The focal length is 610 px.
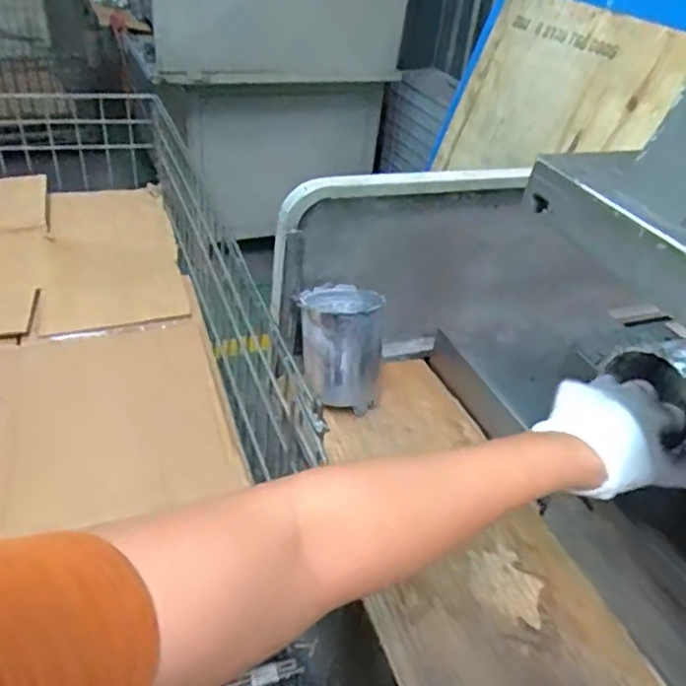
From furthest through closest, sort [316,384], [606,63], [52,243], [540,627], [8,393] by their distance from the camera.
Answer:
[606,63]
[52,243]
[8,393]
[316,384]
[540,627]

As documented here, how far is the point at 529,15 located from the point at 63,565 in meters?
1.818

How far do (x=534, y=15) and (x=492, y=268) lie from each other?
1.170m

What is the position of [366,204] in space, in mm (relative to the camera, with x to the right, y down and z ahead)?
(25, -148, 655)

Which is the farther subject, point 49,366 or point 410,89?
point 410,89

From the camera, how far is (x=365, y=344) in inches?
25.86

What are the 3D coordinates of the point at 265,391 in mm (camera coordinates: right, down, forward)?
(-92, 58, 729)

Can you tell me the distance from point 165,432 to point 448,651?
2.441 feet

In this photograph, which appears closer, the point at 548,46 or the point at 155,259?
the point at 155,259

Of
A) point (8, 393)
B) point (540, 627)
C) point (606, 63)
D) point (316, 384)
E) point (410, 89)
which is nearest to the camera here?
point (540, 627)

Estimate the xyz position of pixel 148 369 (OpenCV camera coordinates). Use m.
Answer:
(-0.333, 0.045, 1.046)

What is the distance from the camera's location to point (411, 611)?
0.510 metres

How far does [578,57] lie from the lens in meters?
1.513

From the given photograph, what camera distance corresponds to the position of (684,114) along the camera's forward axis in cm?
37.9

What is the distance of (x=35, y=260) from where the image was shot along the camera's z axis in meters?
1.190

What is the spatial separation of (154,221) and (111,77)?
1695 mm

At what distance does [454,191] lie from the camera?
27.34 inches

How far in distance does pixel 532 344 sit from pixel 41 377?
0.772m

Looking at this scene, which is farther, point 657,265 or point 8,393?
point 8,393

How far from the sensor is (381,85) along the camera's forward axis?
6.832 feet

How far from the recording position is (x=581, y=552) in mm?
537

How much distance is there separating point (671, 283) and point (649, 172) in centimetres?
7.9

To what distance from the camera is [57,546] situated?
249 millimetres
